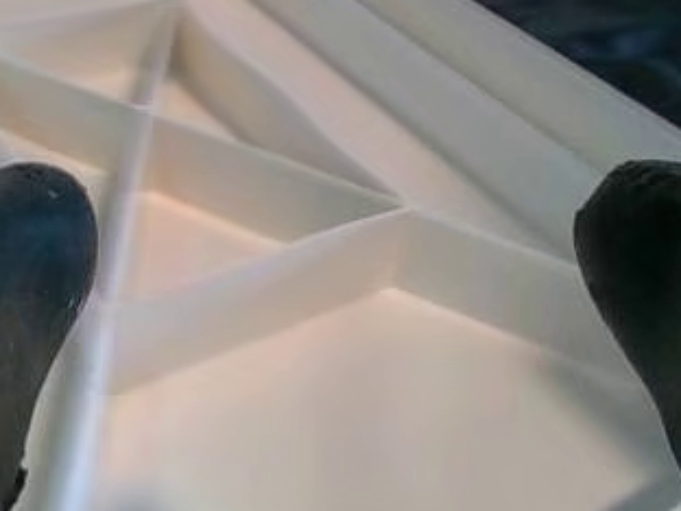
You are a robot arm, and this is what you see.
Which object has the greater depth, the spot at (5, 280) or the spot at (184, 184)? the spot at (184, 184)
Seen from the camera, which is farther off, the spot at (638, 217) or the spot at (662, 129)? the spot at (662, 129)
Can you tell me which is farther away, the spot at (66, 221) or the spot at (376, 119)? the spot at (376, 119)
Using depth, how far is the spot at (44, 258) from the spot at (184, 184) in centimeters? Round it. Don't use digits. twenty-two centimetres
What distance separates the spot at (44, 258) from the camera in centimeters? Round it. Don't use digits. nine centimetres
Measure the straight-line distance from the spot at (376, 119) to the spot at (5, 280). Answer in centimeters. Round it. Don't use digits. twenty-eight centimetres
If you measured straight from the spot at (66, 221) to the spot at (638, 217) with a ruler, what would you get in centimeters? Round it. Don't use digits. six centimetres
